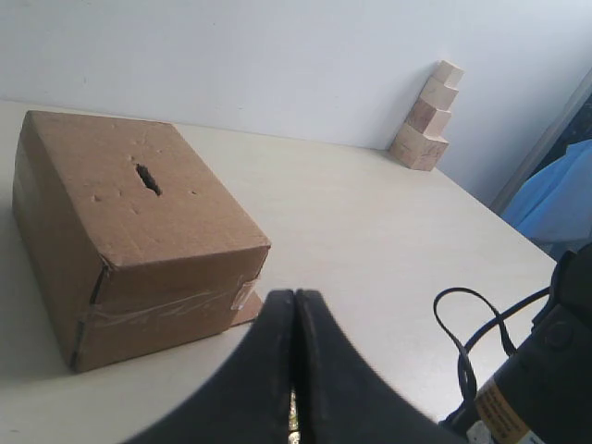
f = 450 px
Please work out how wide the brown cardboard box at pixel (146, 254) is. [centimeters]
16.5 cm
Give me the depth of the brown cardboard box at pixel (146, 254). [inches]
11.5 in
